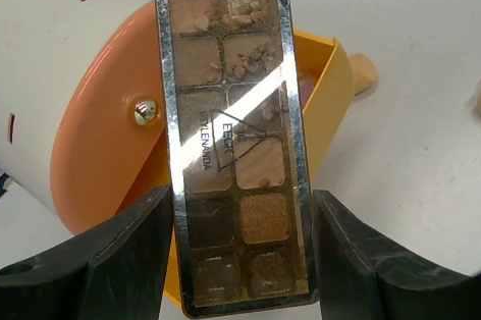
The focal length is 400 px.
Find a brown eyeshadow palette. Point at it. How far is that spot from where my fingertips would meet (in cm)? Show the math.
Where the fingertips would meet: at (242, 198), depth ≈ 14.9 cm
Brown eyeshadow palette: at (238, 169), depth ≈ 14.4 cm
Ahead = object depth - fingertip depth = 14.4 - 14.9 = -0.5 cm
Right of the fingertips ≈ -0.1 cm
Down from the fingertips ≈ -1.1 cm
Distance = √(ahead² + right² + down²) = √((-0.5)² + (-0.1)² + (-1.1)²) = 1.2 cm
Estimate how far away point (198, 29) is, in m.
0.146
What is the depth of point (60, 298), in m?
0.065
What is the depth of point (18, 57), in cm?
28.5
